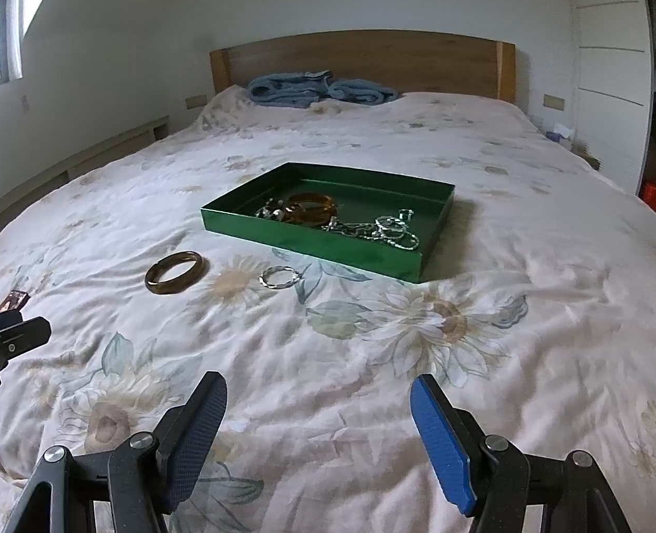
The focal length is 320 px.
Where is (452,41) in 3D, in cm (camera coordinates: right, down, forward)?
(72.0, -131.4, 142.4)

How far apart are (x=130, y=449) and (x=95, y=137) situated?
6.494 ft

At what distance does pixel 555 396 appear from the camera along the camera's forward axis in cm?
18.1

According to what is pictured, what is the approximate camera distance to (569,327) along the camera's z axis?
227 millimetres

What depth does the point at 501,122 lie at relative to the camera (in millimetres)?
1176

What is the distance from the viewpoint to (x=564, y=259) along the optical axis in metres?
0.318

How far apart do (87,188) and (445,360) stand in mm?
1026

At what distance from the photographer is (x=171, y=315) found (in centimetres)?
28.4

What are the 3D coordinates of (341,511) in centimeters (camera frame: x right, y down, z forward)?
(0.8, 13.5, 14.1)

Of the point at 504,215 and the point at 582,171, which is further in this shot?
the point at 582,171

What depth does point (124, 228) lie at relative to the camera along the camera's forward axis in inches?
18.87

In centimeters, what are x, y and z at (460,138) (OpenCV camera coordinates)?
(40.7, -40.0, 88.5)

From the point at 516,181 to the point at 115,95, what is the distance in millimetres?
2073

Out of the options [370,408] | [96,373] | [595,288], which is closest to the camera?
[370,408]

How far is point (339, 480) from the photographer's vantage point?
0.156m

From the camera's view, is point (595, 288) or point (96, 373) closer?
point (96, 373)

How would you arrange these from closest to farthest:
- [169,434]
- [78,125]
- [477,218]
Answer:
1. [169,434]
2. [477,218]
3. [78,125]

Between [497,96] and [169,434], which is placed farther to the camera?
[497,96]

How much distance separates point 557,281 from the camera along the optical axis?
284 mm

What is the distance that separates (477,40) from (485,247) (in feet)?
5.939

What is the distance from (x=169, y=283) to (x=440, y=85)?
183.9 centimetres

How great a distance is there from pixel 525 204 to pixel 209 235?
489 mm

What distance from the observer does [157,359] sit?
23.9cm
